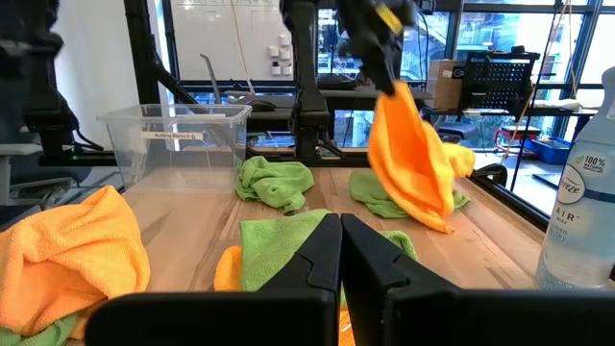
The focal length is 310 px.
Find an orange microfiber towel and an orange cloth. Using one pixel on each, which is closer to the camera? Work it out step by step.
Orange microfiber towel: pixel (73, 256), depth ~ 29.0 cm
Orange cloth: pixel (227, 279), depth ~ 34.7 cm
Comparison: 29.0 < 34.7
Answer: orange microfiber towel
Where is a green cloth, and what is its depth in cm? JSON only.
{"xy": [274, 182], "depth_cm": 56.9}
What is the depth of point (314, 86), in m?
0.712
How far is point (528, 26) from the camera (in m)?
3.546
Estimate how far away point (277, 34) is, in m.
3.246
